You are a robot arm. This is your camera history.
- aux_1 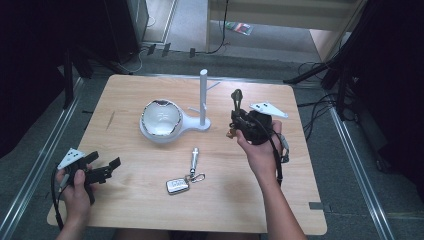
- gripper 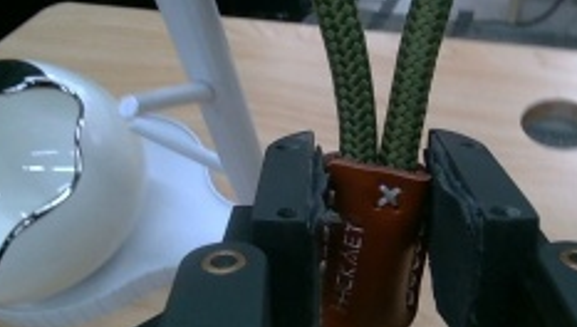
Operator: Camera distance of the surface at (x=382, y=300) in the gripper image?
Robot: The camera is 9.4 centimetres from the surface at (x=382, y=300) in the gripper image.
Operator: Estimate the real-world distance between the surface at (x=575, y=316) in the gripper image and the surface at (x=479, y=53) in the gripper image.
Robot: approx 38.5 centimetres
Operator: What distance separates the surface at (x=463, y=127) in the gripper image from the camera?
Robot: Depth: 35.7 centimetres.
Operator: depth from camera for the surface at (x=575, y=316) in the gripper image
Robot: Depth: 5.8 centimetres.
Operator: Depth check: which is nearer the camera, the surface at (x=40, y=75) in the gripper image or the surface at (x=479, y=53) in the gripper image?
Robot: the surface at (x=40, y=75) in the gripper image
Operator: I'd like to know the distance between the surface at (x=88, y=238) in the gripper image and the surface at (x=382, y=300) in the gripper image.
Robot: 21.6 centimetres or so.
